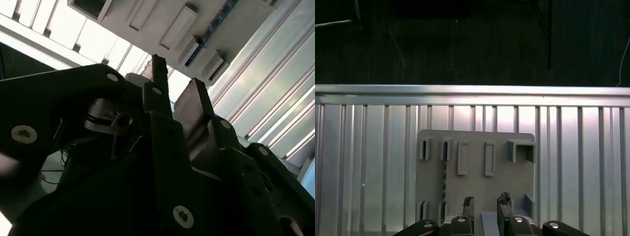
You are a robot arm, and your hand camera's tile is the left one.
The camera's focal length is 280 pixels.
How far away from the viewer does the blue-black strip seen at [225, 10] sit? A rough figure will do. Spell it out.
Thirty centimetres
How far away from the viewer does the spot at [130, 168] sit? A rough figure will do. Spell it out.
Eight centimetres
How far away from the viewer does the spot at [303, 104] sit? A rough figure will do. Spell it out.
Thirty-nine centimetres
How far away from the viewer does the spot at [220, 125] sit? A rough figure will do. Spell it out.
Thirteen centimetres
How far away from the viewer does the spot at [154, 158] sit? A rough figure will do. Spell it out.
Eight centimetres
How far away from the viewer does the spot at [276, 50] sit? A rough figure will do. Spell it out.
Thirty-five centimetres
